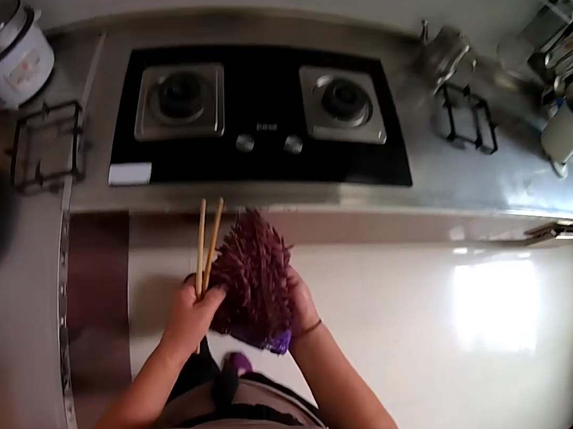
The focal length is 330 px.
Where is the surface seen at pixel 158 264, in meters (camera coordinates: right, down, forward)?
(-0.510, 0.194, 1.218)

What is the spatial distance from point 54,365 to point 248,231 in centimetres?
55.2

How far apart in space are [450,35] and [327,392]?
981 millimetres

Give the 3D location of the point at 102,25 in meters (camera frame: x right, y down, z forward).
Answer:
(-0.538, -0.604, 0.761)

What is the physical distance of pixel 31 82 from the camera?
0.609m

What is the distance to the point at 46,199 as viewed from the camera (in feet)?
2.051

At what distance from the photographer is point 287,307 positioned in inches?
17.09

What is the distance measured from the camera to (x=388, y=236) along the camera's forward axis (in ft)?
5.203

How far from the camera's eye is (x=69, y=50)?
73.9 cm

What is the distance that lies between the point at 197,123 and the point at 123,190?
226 millimetres

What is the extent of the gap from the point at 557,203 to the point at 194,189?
4.258ft

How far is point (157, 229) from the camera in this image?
1.235 m

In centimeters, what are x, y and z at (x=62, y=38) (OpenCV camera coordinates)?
(-69.3, -60.0, 75.1)

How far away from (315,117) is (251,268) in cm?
47.8

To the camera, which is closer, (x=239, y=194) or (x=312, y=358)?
(x=312, y=358)

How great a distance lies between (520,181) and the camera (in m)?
0.883

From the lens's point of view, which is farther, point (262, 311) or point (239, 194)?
point (239, 194)

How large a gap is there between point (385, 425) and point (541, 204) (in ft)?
3.289

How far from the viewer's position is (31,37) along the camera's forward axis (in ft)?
1.776

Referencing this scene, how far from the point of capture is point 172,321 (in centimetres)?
39.2
